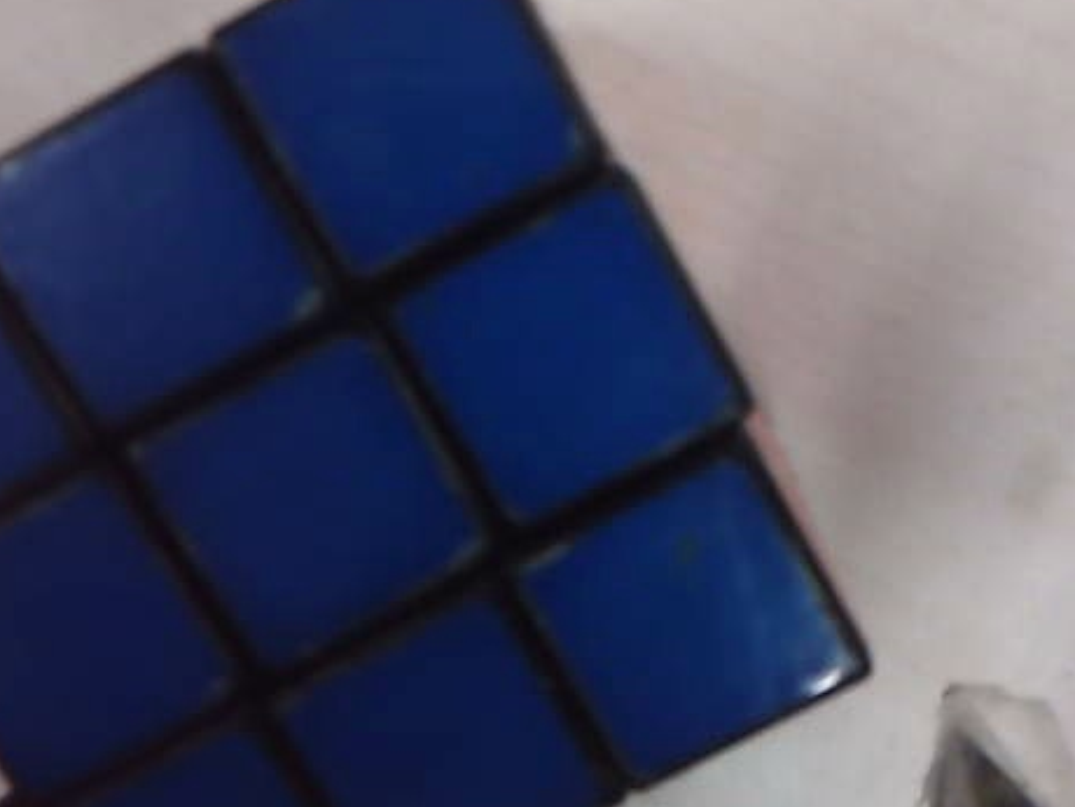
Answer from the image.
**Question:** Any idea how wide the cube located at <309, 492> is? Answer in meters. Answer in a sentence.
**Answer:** It measures about 0.017m.

